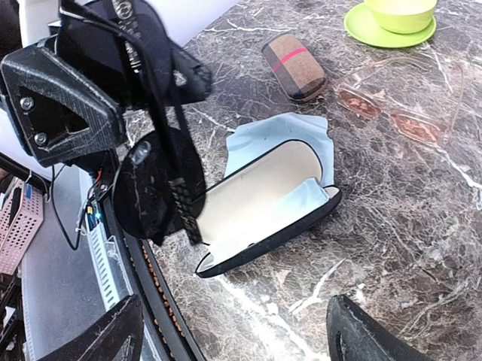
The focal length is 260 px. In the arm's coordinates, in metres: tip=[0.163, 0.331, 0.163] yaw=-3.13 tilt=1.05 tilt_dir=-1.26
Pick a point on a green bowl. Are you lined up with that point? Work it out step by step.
Green bowl: at (401, 16)
Where the gripper would land if it went straight down: (310, 311)
Gap right in the image ≈ 0.201 m
Gap up in the image ≈ 0.311 m
Image right, in the arm's axes = (cos(yaw), sin(yaw)) = (cos(-3.13), sin(-3.13)) = (-1.000, -0.012)
Image up, in the arm's axes = (-sin(yaw), cos(yaw)) = (0.012, -1.000)
Move = gap right × image right + gap up × image up = 0.201 × (-1.000, -0.012) + 0.311 × (0.012, -1.000) = (-0.197, -0.313) m
New position = tip + move = (0.163, 0.331) + (-0.197, -0.313) = (-0.034, 0.018) m
Length of the move = √((-0.197)² + (-0.313)²) = 0.370 m
Lined up (within 0.02 m)? 0.370 ≥ 0.02, so no
